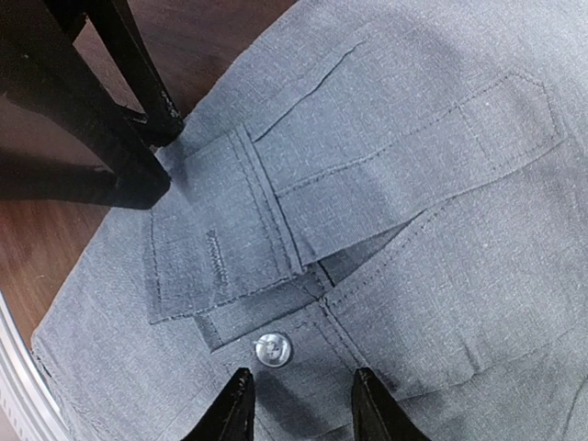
depth to the point at <333, 283>: 9.7 centimetres.
sensor-to-point at <410, 343> distance: 9.1 centimetres.
depth reading for the point at <333, 31>: 10.6 centimetres.
the point at <136, 262> or the point at <552, 141> farther away: The point at <136, 262>.
